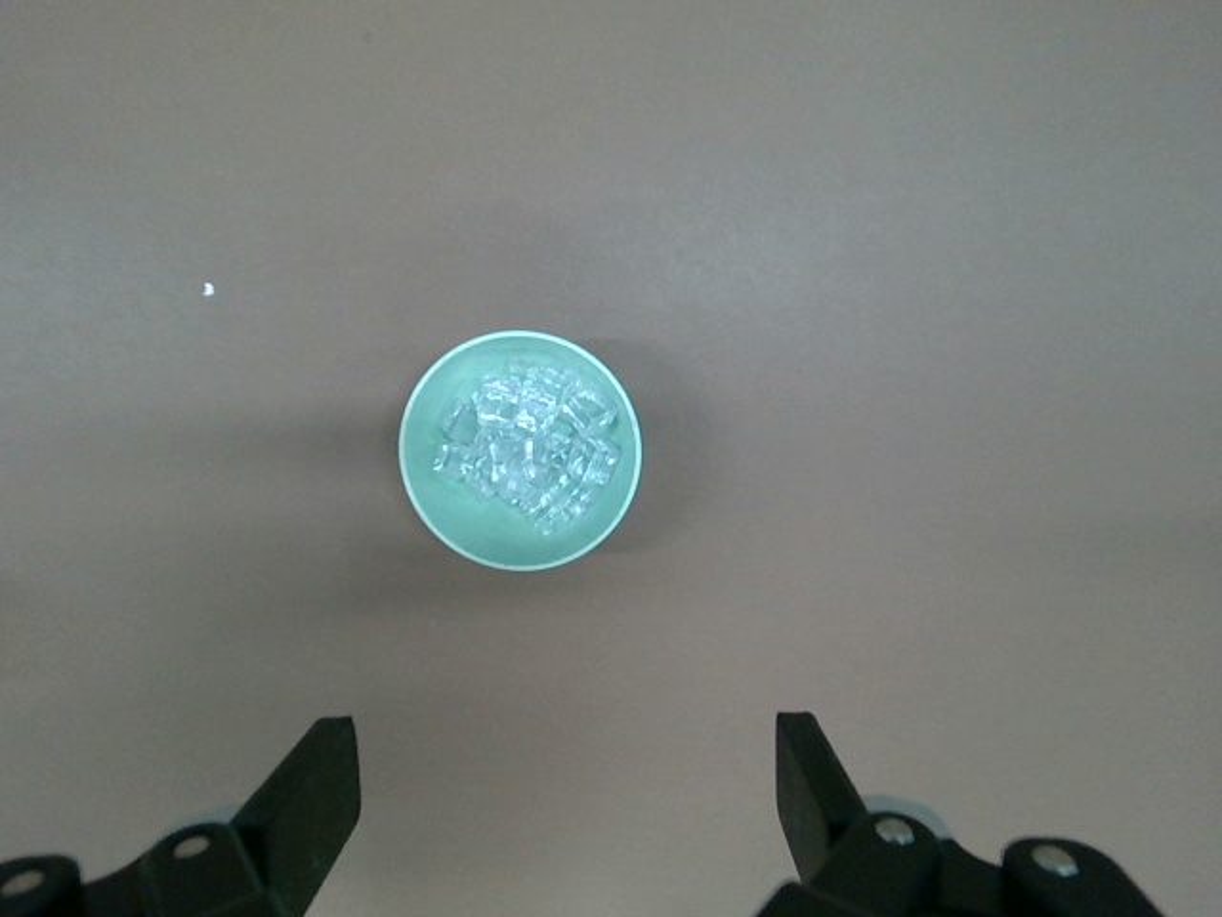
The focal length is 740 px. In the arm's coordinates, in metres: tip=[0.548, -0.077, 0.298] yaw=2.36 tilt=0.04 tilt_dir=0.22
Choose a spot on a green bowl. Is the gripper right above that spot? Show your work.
Green bowl: at (485, 530)
Going straight down, the gripper lands at: (603, 492)
Offset right in the image ≈ -0.069 m
Offset up in the image ≈ -0.021 m
Image right, in the arm's axes = (cos(yaw), sin(yaw)) = (cos(2.36), sin(2.36)) = (-0.710, 0.704)
Image up, in the arm's axes = (-sin(yaw), cos(yaw)) = (-0.704, -0.710)
Move = offset right * image right + offset up * image up = -0.069 * (-0.710, 0.704) + (-0.021) * (-0.704, -0.710) = (0.064, -0.034) m
New position = tip + move = (0.548, -0.077) + (0.064, -0.034) = (0.612, -0.111) m
Length of the move = sqrt(0.064^2 + (-0.034)^2) = 0.072 m
Lined up (within 0.02 m)? 0.072 >= 0.02, so no
